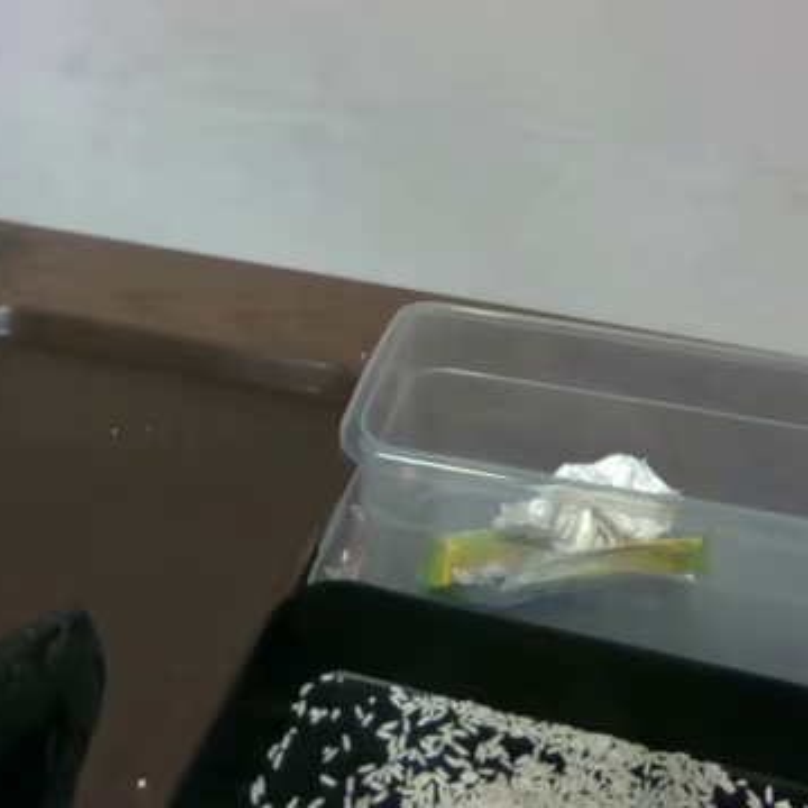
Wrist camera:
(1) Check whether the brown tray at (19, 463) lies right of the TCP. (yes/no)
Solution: No.
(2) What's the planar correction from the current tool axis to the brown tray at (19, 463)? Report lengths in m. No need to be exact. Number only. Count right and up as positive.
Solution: -0.22, -0.11
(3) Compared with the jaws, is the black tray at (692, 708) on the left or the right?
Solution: right
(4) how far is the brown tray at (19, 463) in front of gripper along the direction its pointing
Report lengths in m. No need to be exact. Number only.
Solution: 0.25
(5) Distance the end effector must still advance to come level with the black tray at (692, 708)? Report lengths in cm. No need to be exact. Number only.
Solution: 11
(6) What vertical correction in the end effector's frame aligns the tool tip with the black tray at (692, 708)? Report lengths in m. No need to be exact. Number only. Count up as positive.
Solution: -0.13
